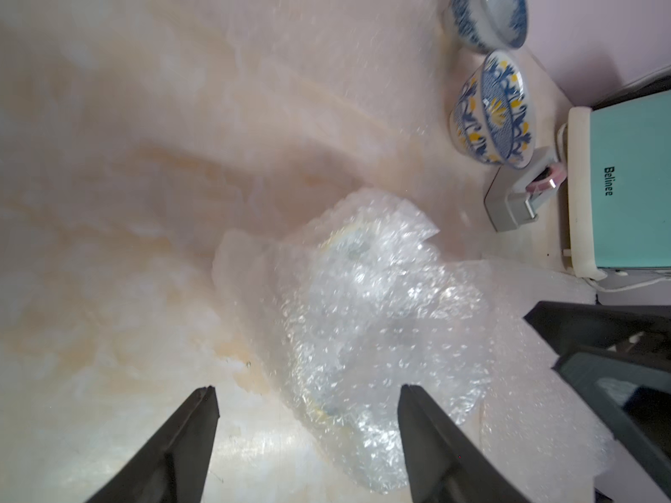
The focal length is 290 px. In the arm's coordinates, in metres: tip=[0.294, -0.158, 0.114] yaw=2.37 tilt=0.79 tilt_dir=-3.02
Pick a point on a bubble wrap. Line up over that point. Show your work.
Bubble wrap: at (360, 318)
Spot straight below the gripper: (220, 350)
Gap right in the image ≈ 0.057 m
Gap up in the image ≈ 0.022 m
Image right, in the arm's axes = (cos(yaw), sin(yaw)) = (cos(2.37), sin(2.37)) = (-0.717, 0.697)
Image up, in the arm's axes = (-sin(yaw), cos(yaw)) = (-0.697, -0.717)
Move = gap right × image right + gap up × image up = 0.057 × (-0.717, 0.697) + 0.022 × (-0.697, -0.717) = (-0.056, 0.024) m
New position = tip + move = (0.294, -0.158) + (-0.056, 0.024) = (0.238, -0.134) m
Distance to move = √((-0.056)² + 0.024²) = 0.061 m
Lined up to begin with (within 0.02 m)? 0.061 ≥ 0.02, so no
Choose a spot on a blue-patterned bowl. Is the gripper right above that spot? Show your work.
Blue-patterned bowl: at (493, 128)
Spot straight below the gripper: (220, 350)
Gap right in the image ≈ 0.240 m
Gap up in the image ≈ 0.179 m
Image right, in the arm's axes = (cos(yaw), sin(yaw)) = (cos(2.37), sin(2.37)) = (-0.717, 0.697)
Image up, in the arm's axes = (-sin(yaw), cos(yaw)) = (-0.697, -0.717)
Move = gap right × image right + gap up × image up = 0.240 × (-0.717, 0.697) + 0.179 × (-0.697, -0.717) = (-0.297, 0.039) m
New position = tip + move = (0.294, -0.158) + (-0.297, 0.039) = (-0.003, -0.119) m
Distance to move = √((-0.297)² + 0.039²) = 0.300 m
Lined up (within 0.02 m)? 0.300 ≥ 0.02, so no
